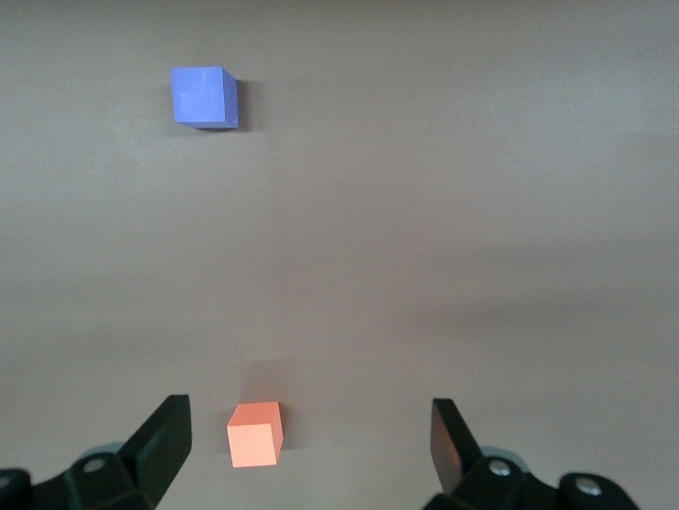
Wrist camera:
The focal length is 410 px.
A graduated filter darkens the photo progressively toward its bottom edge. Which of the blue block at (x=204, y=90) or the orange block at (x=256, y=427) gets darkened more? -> the orange block
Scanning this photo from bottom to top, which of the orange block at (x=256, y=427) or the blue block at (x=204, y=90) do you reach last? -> the blue block
